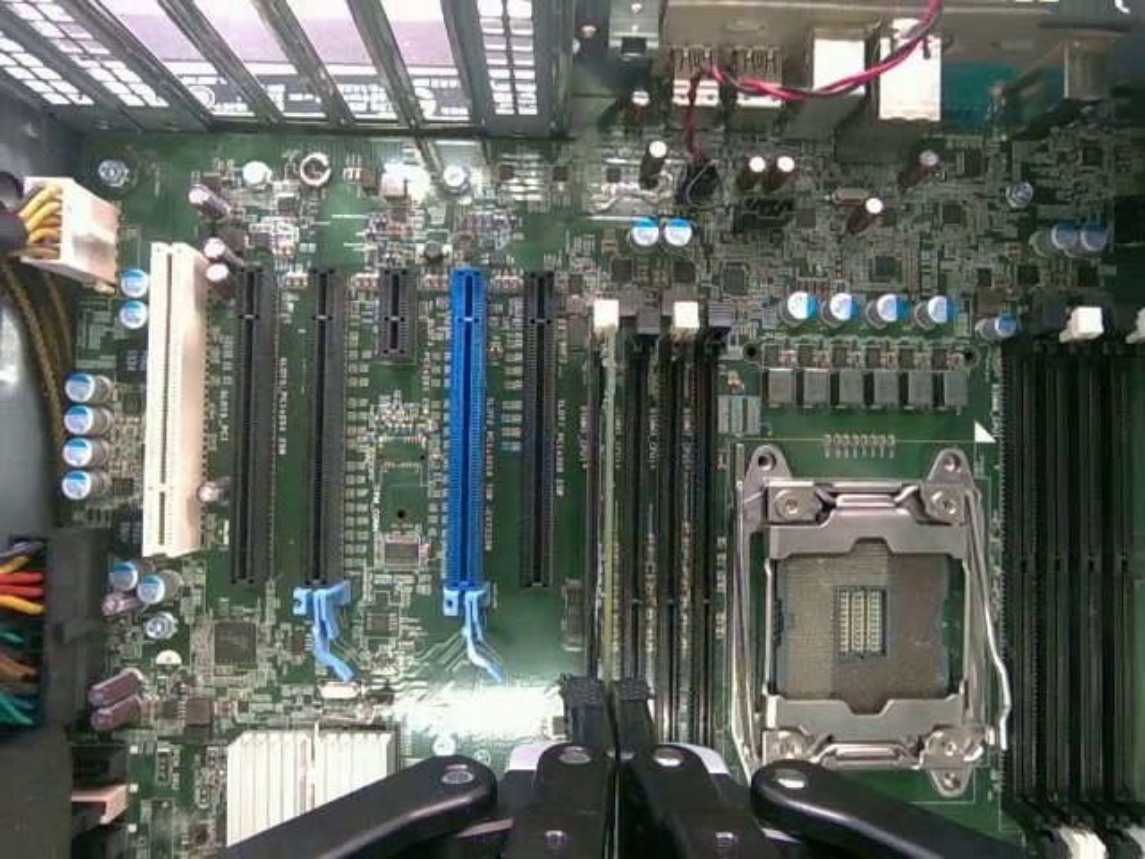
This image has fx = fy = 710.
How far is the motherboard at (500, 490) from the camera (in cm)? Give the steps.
True size ~ 27.4 cm
Edges: (68, 497), (1004, 484)
Size in the image = sqrt((1004 - 68)**2 + (497 - 484)**2) = 936 px
Depth = focal length * true size / size in the image = 710 * 27.4 / 936 = 20.8 cm
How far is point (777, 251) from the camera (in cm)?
21.3
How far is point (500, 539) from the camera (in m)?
0.208
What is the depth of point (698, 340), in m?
0.202
